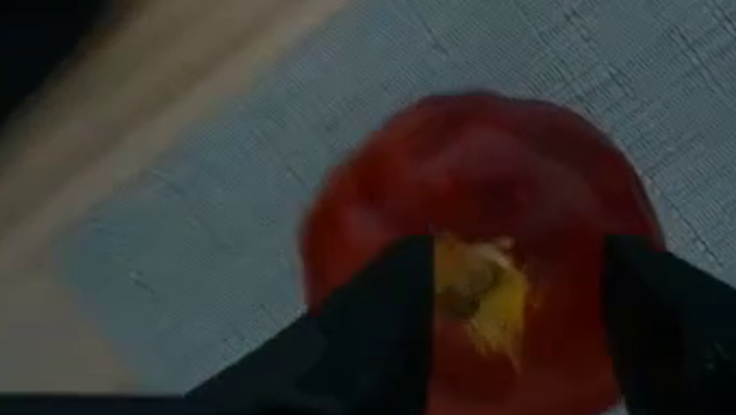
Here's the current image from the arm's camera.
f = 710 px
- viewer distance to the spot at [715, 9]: 17.8 cm
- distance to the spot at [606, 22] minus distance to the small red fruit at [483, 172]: 6.4 cm
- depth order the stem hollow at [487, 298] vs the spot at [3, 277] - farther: the spot at [3, 277]
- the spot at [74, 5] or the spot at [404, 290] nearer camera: the spot at [404, 290]
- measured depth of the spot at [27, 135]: 21.7 cm
